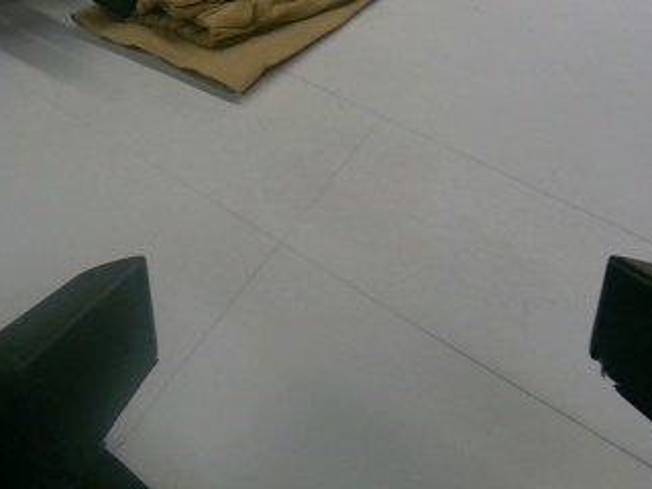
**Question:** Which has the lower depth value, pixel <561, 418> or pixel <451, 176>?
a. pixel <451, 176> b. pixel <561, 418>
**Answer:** b

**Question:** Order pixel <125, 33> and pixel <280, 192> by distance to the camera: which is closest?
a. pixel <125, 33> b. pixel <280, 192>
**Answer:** b

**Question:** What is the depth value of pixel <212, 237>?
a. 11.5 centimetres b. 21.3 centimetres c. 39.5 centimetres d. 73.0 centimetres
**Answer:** b

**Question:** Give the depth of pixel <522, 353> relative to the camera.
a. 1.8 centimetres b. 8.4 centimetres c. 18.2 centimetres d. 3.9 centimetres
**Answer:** c

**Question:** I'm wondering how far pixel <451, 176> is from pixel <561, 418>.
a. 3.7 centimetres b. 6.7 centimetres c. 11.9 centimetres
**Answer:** c

